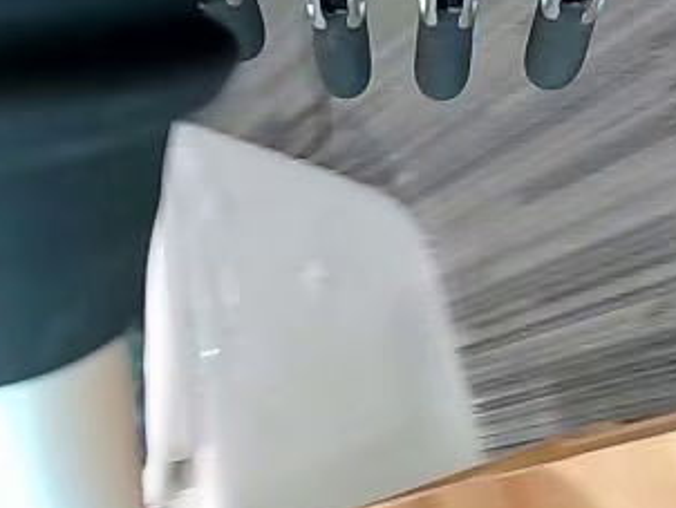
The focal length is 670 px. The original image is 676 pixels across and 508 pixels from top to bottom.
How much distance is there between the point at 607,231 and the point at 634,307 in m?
0.102

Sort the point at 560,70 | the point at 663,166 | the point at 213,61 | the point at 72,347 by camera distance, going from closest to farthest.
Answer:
1. the point at 213,61
2. the point at 72,347
3. the point at 560,70
4. the point at 663,166

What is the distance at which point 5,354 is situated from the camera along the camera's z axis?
83 millimetres

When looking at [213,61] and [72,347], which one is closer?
[213,61]

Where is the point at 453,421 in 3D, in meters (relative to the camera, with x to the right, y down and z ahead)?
(0.169, 0.245, 0.978)

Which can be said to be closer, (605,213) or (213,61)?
(213,61)

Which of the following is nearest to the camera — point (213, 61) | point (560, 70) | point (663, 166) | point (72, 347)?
point (213, 61)

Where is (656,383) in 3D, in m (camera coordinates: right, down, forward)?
(0.393, 0.160, 0.803)

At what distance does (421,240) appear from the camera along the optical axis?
106.3 centimetres

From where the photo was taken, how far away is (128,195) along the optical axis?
0.079 meters

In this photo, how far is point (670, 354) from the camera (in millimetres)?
790

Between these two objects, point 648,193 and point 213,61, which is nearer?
point 213,61

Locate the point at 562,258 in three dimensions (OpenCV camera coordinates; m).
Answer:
(0.304, 0.006, 0.889)

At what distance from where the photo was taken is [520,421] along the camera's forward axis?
942 mm

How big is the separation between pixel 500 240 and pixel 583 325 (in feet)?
0.558

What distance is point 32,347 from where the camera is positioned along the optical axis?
84 mm

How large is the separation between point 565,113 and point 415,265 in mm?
320

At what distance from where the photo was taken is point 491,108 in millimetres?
966

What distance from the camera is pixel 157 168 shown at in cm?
8.1

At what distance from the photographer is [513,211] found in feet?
3.087

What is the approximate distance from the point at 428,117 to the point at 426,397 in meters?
0.428

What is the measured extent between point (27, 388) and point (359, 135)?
42.74 inches

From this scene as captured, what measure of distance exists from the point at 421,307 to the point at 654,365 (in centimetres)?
34.5
